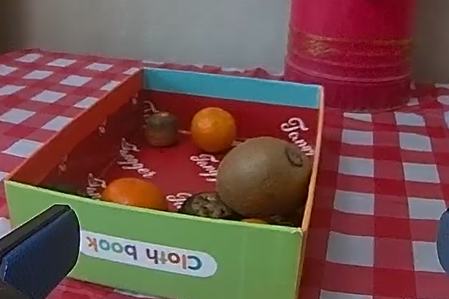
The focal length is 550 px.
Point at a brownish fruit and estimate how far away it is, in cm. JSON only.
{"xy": [262, 179], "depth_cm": 29.6}
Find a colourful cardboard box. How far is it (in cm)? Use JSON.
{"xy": [233, 265], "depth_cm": 25.7}
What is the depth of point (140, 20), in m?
0.751
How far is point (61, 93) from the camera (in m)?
0.571
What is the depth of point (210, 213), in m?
0.314
